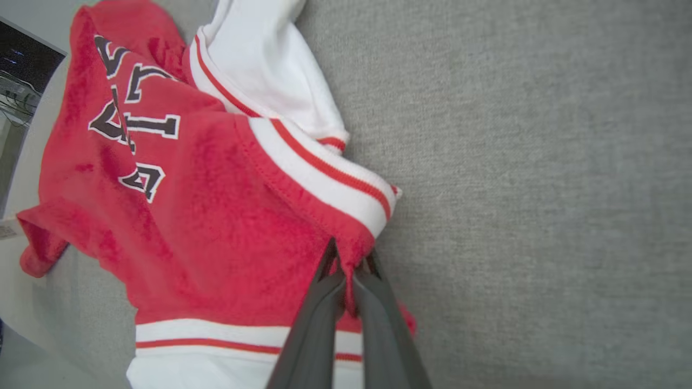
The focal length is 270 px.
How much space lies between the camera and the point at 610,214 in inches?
2.95

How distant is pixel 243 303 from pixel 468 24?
0.152 metres

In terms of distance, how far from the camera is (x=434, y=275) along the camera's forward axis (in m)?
0.093

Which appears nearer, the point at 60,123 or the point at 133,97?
the point at 133,97

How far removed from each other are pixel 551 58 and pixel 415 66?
0.048 m

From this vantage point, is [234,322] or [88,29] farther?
[88,29]

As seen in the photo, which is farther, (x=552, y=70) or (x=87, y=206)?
(x=87, y=206)

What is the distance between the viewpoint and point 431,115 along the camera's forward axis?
0.103 meters

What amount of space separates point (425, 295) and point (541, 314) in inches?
1.35

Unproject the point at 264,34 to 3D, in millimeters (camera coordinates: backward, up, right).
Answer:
(-126, 76, -38)

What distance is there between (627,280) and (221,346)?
0.152m

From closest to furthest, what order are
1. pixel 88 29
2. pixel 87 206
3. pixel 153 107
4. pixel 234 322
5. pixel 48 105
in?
pixel 234 322
pixel 153 107
pixel 87 206
pixel 88 29
pixel 48 105

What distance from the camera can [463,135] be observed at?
0.317 ft

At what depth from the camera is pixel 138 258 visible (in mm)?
150

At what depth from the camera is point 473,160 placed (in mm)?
93

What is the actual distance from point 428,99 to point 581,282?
0.258ft

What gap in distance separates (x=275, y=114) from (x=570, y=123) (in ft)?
0.374

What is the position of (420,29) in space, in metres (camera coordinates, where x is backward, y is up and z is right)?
(-0.114, 0.071, 0.033)

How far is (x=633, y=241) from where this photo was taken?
72mm

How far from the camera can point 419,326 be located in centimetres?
9.3

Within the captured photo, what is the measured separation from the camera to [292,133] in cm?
10.4

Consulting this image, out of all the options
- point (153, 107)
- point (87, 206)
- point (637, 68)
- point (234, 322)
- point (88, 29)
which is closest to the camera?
point (637, 68)

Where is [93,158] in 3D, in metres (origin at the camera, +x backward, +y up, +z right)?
(-0.184, 0.025, -0.179)
